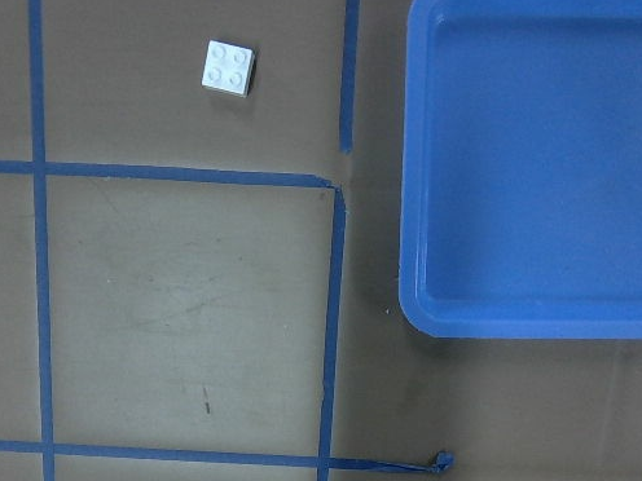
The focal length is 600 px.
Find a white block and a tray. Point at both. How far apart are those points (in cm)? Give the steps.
White block: at (228, 69), depth ~ 44.9 cm
Tray: at (561, 159), depth ~ 46.6 cm
Offset in the image plane ~ 26.5 cm
Depth offset = 46.6 - 44.9 = 1.7 cm
Total distance = sqrt(offset in the image plane**2 + depth offset**2) = sqrt(26.5**2 + 1.7**2) = 26.6 cm
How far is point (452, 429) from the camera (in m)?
0.514
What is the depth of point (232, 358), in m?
0.504
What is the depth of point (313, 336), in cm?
49.9
